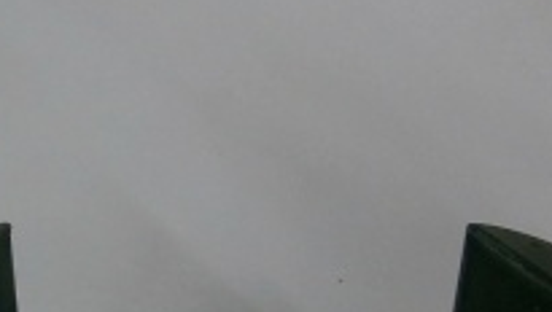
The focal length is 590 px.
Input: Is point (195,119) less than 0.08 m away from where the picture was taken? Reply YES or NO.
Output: NO.
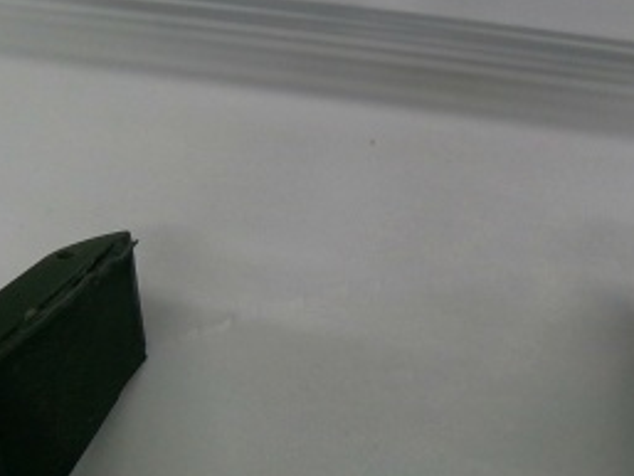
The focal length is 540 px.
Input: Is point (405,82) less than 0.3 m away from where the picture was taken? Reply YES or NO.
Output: YES.
